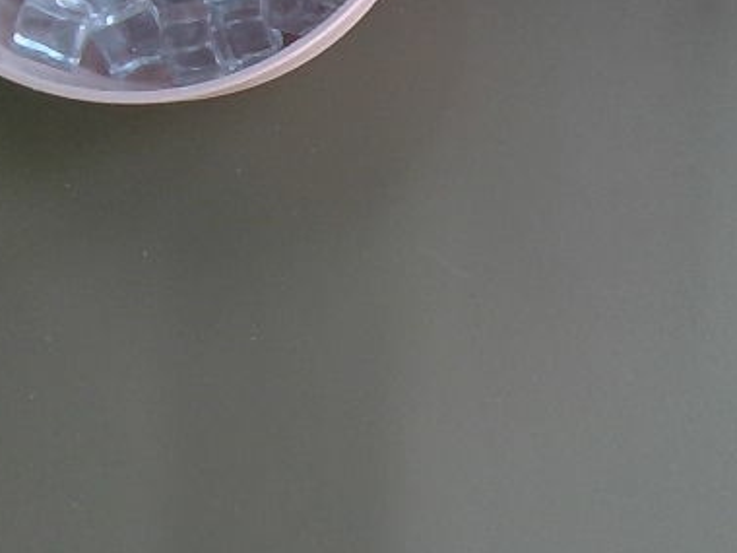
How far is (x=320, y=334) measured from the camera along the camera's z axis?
1.230ft

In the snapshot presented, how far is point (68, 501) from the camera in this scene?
39.3 centimetres

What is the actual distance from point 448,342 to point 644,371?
8.0 centimetres

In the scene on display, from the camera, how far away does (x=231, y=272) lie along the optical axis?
38.0 cm

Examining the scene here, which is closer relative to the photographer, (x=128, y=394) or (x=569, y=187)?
(x=569, y=187)

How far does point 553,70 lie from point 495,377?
128mm

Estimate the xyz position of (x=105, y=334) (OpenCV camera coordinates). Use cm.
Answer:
(-10.8, 2.4, 38.9)

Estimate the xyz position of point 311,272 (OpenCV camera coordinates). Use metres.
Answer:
(-0.023, -0.002, 0.375)

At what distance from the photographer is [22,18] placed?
12.59 inches

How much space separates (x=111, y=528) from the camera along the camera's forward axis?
39.0cm

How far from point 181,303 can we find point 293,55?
14.3 centimetres

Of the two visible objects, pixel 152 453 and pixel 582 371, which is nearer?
pixel 582 371

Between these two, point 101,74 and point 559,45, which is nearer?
point 101,74

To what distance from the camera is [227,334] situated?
38.1 centimetres

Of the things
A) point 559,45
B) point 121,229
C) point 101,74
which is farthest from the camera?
point 121,229

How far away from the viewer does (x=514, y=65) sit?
1.181 ft

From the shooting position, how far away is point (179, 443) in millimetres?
385

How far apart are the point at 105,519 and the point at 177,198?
13.5cm

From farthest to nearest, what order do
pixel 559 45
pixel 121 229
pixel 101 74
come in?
pixel 121 229, pixel 559 45, pixel 101 74

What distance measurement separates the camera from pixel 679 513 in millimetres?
354

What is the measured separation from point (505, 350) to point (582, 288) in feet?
0.133

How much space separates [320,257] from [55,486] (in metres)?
0.146

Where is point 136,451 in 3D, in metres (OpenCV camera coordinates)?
(-0.095, 0.072, 0.388)
